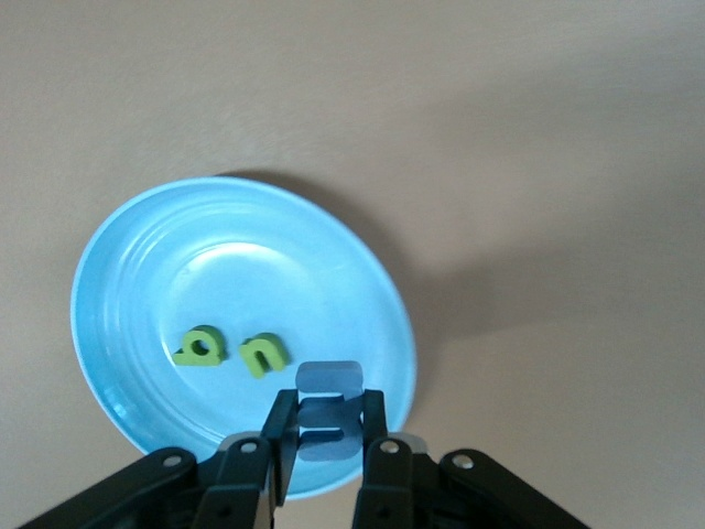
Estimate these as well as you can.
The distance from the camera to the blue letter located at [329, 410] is 152 mm.
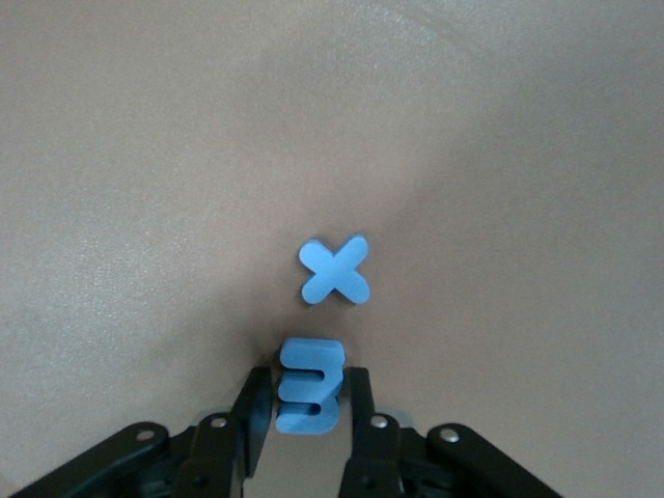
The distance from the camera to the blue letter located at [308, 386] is 148 mm.
